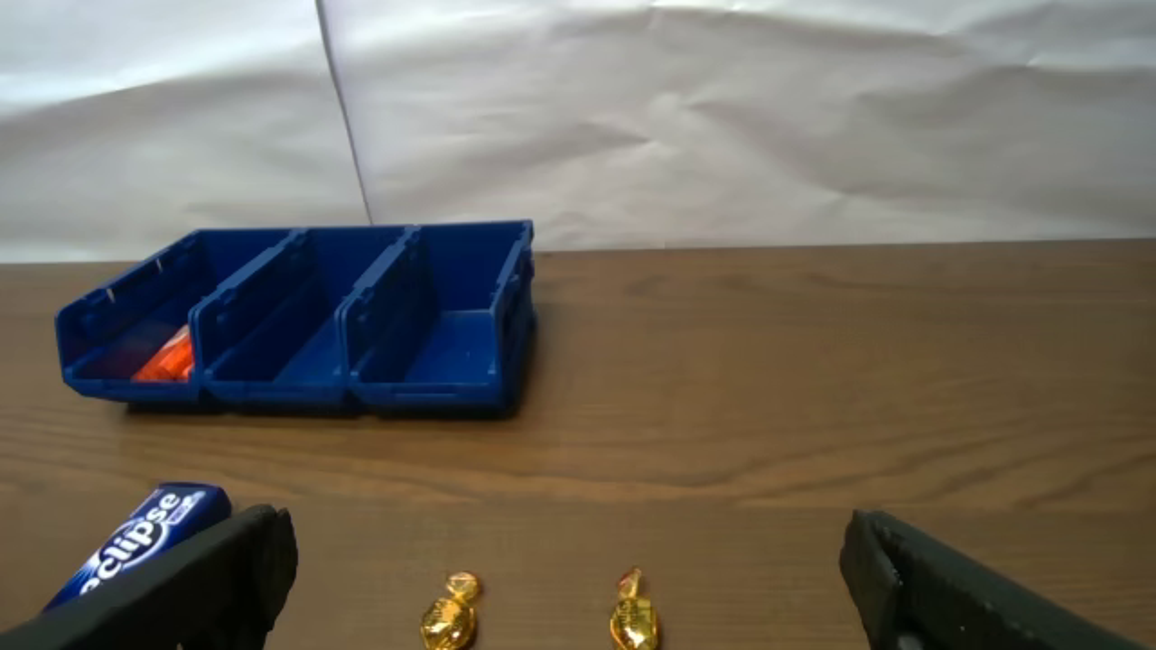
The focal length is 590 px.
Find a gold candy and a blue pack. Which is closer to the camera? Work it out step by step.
Gold candy: at (447, 620), depth ≈ 25.4 cm
Blue pack: at (183, 508), depth ≈ 30.0 cm
Depths: 25.4 < 30.0
Closer to the camera: gold candy
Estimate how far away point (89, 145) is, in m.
0.608
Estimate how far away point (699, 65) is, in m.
0.503
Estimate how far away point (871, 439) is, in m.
0.348
